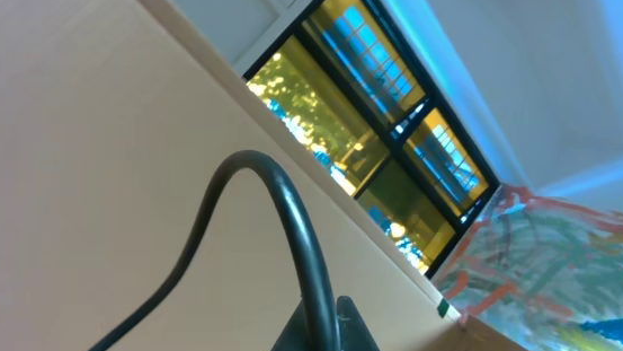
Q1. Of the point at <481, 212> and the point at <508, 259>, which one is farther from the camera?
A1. point at <481, 212>

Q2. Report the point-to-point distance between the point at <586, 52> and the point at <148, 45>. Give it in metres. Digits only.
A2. 2.36

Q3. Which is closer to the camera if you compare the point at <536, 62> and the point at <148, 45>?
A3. point at <148, 45>

